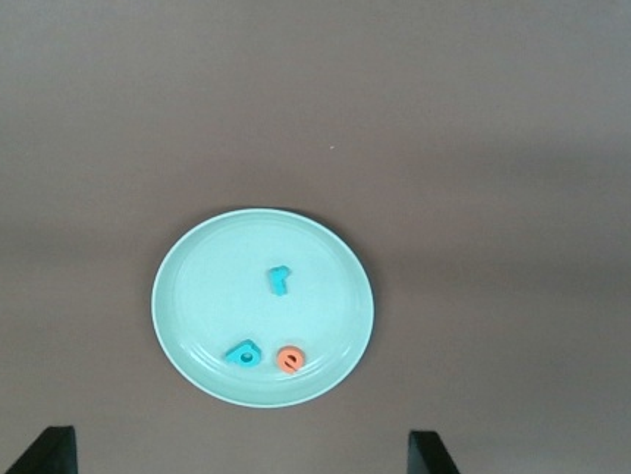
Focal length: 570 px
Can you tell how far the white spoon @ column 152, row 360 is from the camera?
Not in frame
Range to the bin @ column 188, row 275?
Can't see any bin
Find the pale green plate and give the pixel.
column 204, row 297
